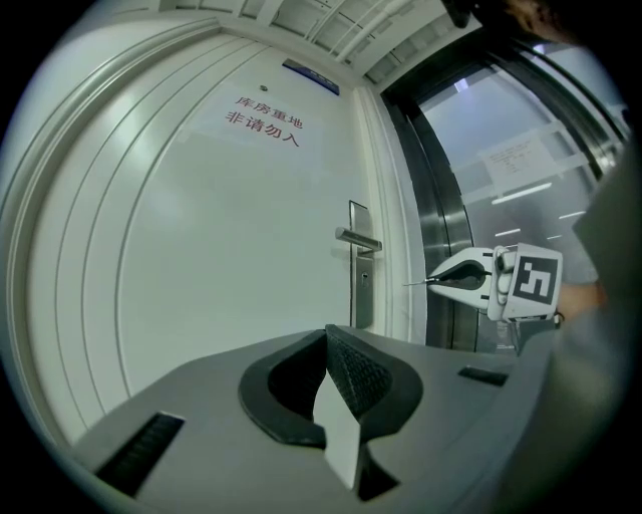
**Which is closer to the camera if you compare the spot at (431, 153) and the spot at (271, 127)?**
The spot at (271, 127).

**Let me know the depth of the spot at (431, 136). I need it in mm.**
Approx. 668 mm.

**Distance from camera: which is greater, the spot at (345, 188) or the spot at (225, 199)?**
The spot at (345, 188).

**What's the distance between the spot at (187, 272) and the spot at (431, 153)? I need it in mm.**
Approx. 1148 mm.

